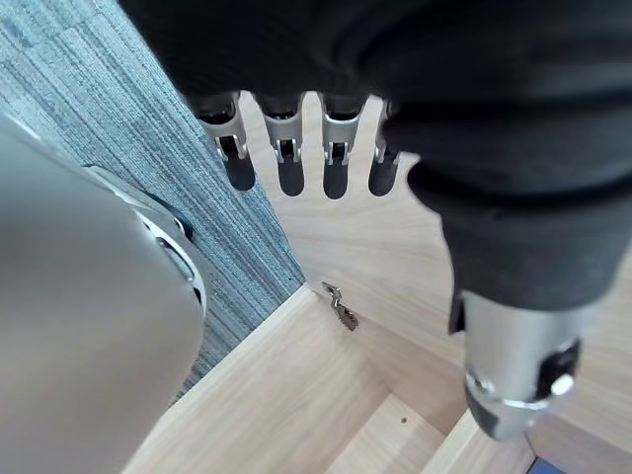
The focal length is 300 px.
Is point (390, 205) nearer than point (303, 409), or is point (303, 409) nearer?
point (390, 205)

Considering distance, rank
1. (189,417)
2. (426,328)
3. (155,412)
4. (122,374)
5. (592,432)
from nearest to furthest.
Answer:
(122,374) → (155,412) → (592,432) → (426,328) → (189,417)

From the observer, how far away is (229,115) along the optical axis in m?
0.103

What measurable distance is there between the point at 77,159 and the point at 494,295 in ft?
1.996

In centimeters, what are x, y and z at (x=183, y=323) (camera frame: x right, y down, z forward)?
(-8.1, 4.5, 17.1)

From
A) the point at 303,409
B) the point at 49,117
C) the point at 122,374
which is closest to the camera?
the point at 122,374

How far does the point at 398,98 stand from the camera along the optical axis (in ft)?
0.165

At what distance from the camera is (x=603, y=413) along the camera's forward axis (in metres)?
0.203

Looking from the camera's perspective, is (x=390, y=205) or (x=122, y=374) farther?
(x=390, y=205)

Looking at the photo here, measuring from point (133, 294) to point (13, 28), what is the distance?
566mm

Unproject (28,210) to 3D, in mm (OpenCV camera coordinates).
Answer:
(-113, -13, 113)

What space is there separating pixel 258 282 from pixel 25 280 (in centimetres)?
53.3

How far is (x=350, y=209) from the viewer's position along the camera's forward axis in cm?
34.2

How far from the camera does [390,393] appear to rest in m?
0.730

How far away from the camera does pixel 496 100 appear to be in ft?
0.128

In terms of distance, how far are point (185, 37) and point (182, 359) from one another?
166 millimetres

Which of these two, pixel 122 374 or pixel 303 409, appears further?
pixel 303 409

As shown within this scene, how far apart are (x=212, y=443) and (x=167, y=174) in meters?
0.497

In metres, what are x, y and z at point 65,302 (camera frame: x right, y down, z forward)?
(-0.098, 0.022, 0.112)

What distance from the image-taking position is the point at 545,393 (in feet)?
0.172

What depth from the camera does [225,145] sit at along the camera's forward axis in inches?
4.69

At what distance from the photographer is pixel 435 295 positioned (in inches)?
11.51

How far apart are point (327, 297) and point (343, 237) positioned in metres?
0.210
